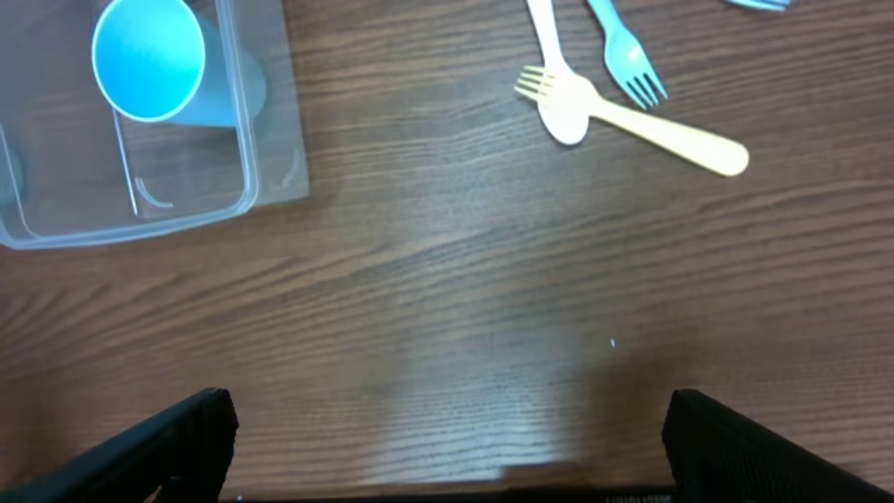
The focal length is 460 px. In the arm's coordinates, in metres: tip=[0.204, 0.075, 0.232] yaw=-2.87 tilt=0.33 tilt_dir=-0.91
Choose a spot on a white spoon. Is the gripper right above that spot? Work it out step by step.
White spoon: at (566, 120)
Going straight down, the gripper lands at: (488, 258)
Offset right in the picture ≈ 0.052 m
Offset up in the picture ≈ 0.096 m
Picture right, in the arm's axes = (cos(yaw), sin(yaw)) = (cos(-2.87), sin(-2.87)) = (-0.963, -0.268)
Picture up, in the arm's axes = (-sin(yaw), cos(yaw)) = (0.268, -0.963)
Move = offset right · picture right + offset up · picture up = 0.052 · (-0.963, -0.268) + 0.096 · (0.268, -0.963) = (-0.024, -0.106) m
New position = tip + move = (0.204, 0.075) + (-0.024, -0.106) = (0.180, -0.031) m
Distance to move = √((-0.024)² + (-0.106)²) = 0.109 m
Lined up (within 0.02 m)? 0.109 ≥ 0.02, so no
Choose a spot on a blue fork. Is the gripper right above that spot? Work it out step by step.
Blue fork: at (632, 70)
Going straight down, the gripper lands at: (488, 258)
Offset right in the picture ≈ 0.093 m
Offset up in the picture ≈ 0.129 m
Picture right, in the arm's axes = (cos(yaw), sin(yaw)) = (cos(-2.87), sin(-2.87)) = (-0.963, -0.268)
Picture up, in the arm's axes = (-sin(yaw), cos(yaw)) = (0.268, -0.963)
Move = offset right · picture right + offset up · picture up = 0.093 · (-0.963, -0.268) + 0.129 · (0.268, -0.963) = (-0.055, -0.149) m
New position = tip + move = (0.204, 0.075) + (-0.055, -0.149) = (0.149, -0.074) m
Distance to move = √((-0.055)² + (-0.149)²) = 0.159 m
Lined up (within 0.02 m)? 0.159 ≥ 0.02, so no
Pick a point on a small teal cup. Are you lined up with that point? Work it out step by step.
Small teal cup: at (159, 64)
Going straight down, the gripper lands at: (488, 258)
Offset right in the picture ≈ -0.215 m
Offset up in the picture ≈ 0.131 m
Picture right, in the arm's axes = (cos(yaw), sin(yaw)) = (cos(-2.87), sin(-2.87)) = (-0.963, -0.268)
Picture up, in the arm's axes = (-sin(yaw), cos(yaw)) = (0.268, -0.963)
Move = offset right · picture right + offset up · picture up = -0.215 · (-0.963, -0.268) + 0.131 · (0.268, -0.963) = (0.242, -0.069) m
New position = tip + move = (0.204, 0.075) + (0.242, -0.069) = (0.446, 0.006) m
Distance to move = √(0.242² + (-0.069)²) = 0.252 m
Lined up (within 0.02 m)? 0.252 ≥ 0.02, so no
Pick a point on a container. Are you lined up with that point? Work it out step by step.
Container: at (113, 179)
Going straight down, the gripper lands at: (488, 258)
Offset right in the picture ≈ -0.316 m
Offset up in the picture ≈ 0.060 m
Picture right, in the arm's axes = (cos(yaw), sin(yaw)) = (cos(-2.87), sin(-2.87)) = (-0.963, -0.268)
Picture up, in the arm's axes = (-sin(yaw), cos(yaw)) = (0.268, -0.963)
Move = offset right · picture right + offset up · picture up = -0.316 · (-0.963, -0.268) + 0.060 · (0.268, -0.963) = (0.320, 0.027) m
New position = tip + move = (0.204, 0.075) + (0.320, 0.027) = (0.524, 0.102) m
Distance to move = √(0.320² + 0.027²) = 0.321 m
Lined up (within 0.02 m)? 0.321 ≥ 0.02, so no
